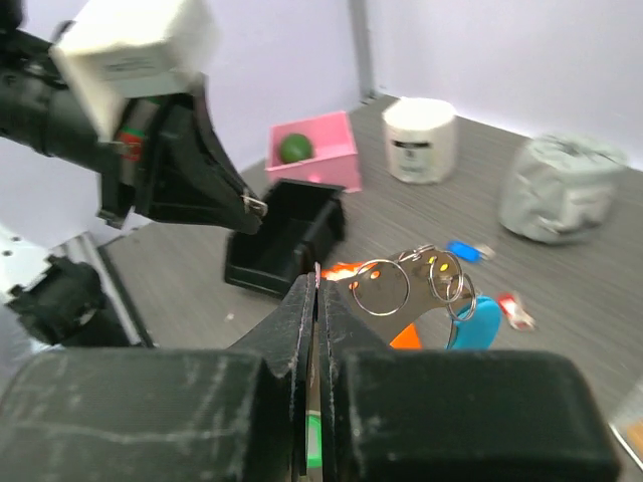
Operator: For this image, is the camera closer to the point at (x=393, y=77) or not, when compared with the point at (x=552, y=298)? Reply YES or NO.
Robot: NO
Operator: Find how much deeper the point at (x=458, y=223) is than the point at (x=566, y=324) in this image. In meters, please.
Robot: 0.147 metres
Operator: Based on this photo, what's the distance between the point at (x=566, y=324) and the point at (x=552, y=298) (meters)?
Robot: 0.037 metres
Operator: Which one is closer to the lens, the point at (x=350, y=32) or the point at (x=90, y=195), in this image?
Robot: the point at (x=90, y=195)
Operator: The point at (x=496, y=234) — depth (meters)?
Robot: 0.548 metres
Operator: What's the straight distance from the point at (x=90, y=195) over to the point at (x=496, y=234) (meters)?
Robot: 0.704 metres
